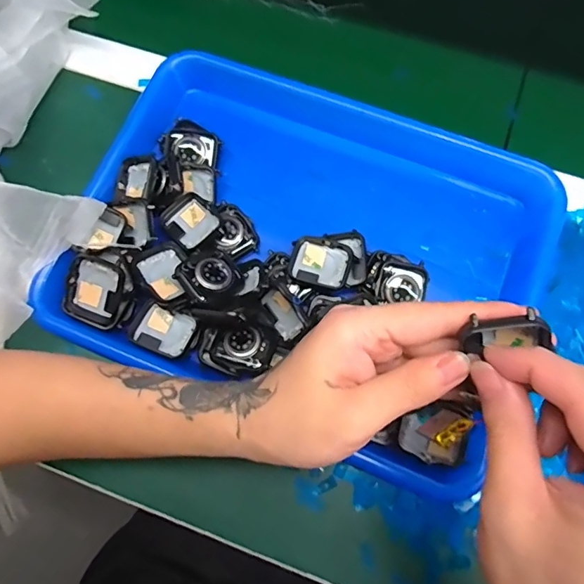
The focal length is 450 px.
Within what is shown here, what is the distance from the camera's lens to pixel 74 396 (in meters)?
0.252

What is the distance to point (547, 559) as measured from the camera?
0.531 ft

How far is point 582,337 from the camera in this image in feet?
1.084

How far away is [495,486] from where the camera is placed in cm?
18.2

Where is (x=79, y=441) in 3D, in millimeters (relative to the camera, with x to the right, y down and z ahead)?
(-124, 87, 265)

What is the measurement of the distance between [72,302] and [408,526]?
0.902 ft

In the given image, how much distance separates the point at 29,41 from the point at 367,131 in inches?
11.15

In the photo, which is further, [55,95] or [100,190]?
[55,95]

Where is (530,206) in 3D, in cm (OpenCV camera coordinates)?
(17.7, -6.4, 33.7)

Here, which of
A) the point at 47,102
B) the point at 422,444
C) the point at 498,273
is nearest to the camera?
the point at 422,444

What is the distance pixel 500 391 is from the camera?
192 mm

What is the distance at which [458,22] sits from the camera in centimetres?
79.4

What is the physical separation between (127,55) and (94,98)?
0.308 feet

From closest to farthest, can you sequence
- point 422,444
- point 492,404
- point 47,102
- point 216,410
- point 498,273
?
point 492,404 → point 216,410 → point 422,444 → point 498,273 → point 47,102

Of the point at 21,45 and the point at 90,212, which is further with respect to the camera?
the point at 21,45

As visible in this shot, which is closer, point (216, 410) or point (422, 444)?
point (216, 410)

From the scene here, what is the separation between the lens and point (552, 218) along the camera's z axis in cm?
32.9

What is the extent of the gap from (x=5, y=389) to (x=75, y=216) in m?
0.123

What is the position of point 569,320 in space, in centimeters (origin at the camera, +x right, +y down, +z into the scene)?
(20.4, 2.1, 33.4)

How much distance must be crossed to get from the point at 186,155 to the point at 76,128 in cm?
11.4

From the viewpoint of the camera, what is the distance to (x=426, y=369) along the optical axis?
20.7 centimetres

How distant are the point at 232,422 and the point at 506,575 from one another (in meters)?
0.131

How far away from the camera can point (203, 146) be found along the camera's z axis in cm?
35.8
